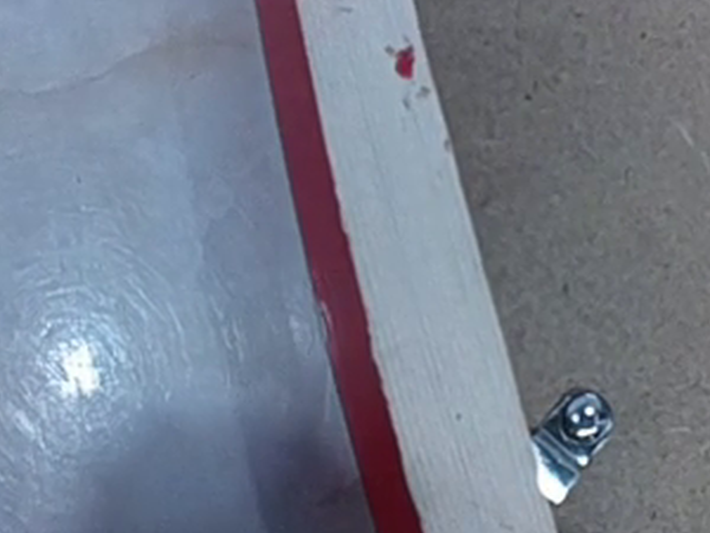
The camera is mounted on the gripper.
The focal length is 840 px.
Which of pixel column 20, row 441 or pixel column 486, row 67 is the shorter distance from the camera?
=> pixel column 20, row 441
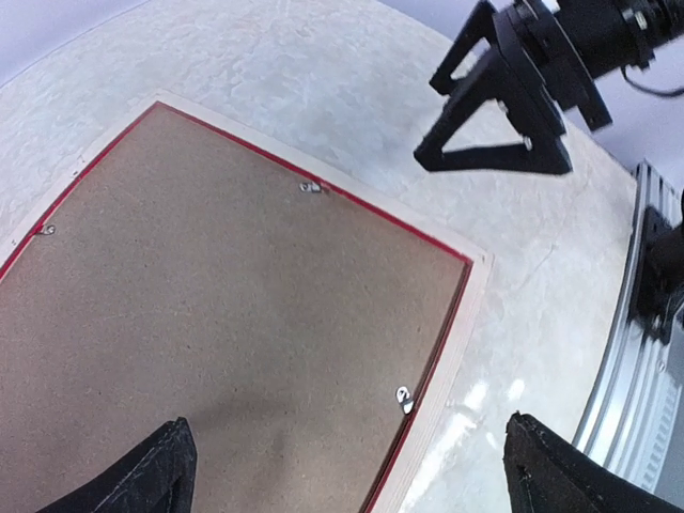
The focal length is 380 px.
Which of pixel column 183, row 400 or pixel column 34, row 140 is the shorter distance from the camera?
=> pixel column 183, row 400
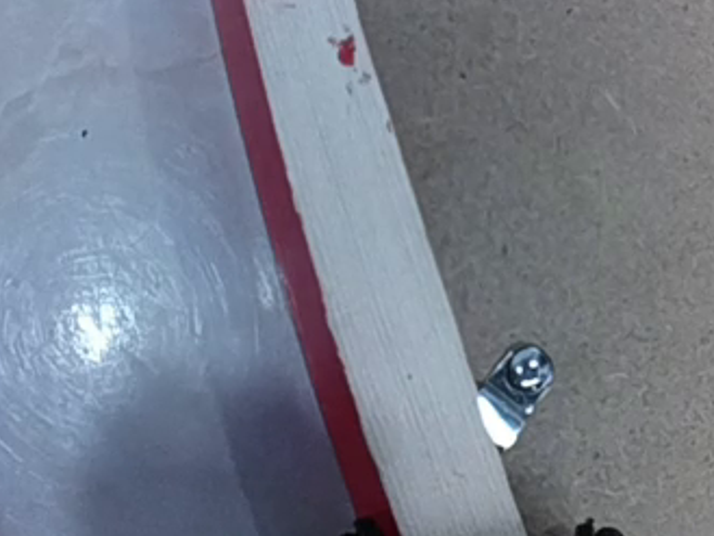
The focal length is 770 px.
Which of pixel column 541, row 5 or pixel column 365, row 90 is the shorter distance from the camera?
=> pixel column 365, row 90
